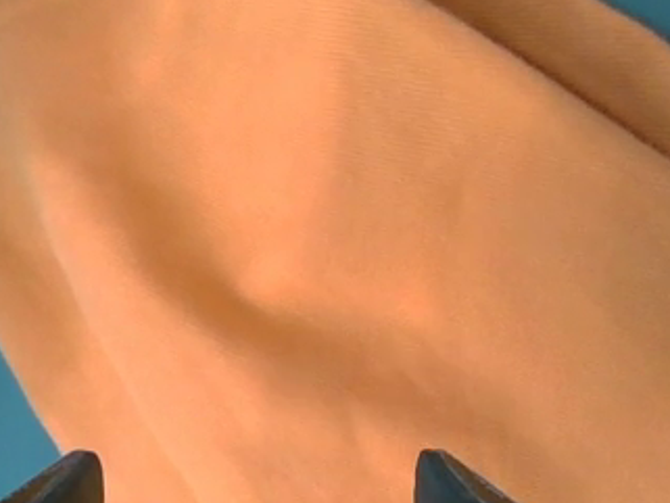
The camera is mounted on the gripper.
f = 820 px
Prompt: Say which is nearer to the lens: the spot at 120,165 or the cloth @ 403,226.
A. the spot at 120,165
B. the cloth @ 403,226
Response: B. the cloth @ 403,226

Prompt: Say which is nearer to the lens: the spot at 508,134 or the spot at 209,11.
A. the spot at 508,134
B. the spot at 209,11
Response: A. the spot at 508,134

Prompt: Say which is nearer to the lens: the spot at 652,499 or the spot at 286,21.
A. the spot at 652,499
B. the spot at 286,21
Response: A. the spot at 652,499

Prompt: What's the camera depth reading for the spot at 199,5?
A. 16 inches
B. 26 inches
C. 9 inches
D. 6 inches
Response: C. 9 inches

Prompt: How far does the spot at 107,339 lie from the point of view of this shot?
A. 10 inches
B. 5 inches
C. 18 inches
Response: A. 10 inches

